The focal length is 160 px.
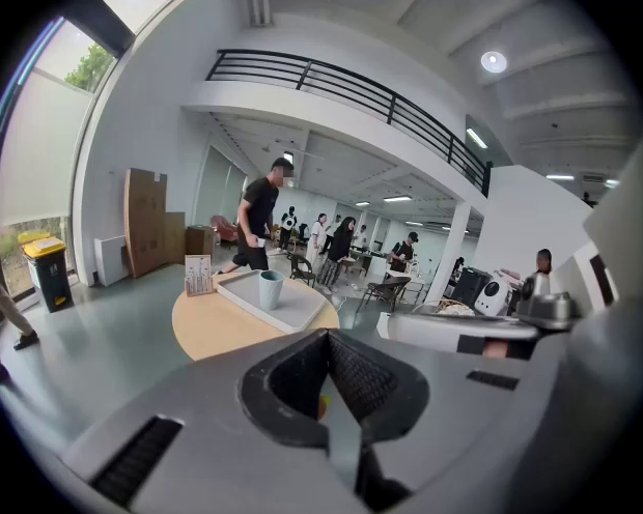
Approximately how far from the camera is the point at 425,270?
16.084 ft

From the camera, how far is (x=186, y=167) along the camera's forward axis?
1.99 metres

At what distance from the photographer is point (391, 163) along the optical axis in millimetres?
2712

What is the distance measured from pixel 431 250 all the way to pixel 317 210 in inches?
168.23

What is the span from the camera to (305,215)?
5.39 meters

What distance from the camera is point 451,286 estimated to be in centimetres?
318.4

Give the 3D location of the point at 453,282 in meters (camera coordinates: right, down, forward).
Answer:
(3.249, 0.636, 3.158)

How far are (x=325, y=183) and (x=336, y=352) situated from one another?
546.8cm

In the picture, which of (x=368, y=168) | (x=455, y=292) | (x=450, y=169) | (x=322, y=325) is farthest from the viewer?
(x=368, y=168)

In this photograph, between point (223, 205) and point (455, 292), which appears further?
point (223, 205)

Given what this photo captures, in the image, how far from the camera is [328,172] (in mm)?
4229

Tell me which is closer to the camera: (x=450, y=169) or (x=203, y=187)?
(x=450, y=169)

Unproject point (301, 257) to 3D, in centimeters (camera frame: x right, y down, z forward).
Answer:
(-37.6, 1.0, 288.7)

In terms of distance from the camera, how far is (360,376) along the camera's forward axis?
0.07 metres

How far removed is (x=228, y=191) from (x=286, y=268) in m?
2.97

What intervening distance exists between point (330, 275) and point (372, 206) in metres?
3.27

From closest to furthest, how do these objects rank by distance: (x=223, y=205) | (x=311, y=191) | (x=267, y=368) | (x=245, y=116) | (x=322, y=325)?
(x=267, y=368) → (x=322, y=325) → (x=245, y=116) → (x=223, y=205) → (x=311, y=191)

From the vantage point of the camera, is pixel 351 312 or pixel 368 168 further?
pixel 368 168

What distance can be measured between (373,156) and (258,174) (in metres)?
4.31

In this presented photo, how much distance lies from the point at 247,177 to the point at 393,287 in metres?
5.46

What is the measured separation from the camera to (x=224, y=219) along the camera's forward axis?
12.747ft

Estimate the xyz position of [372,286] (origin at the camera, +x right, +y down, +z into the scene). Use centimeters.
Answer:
(64.6, 37.4, 190.2)

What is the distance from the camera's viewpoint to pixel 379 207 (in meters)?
5.06
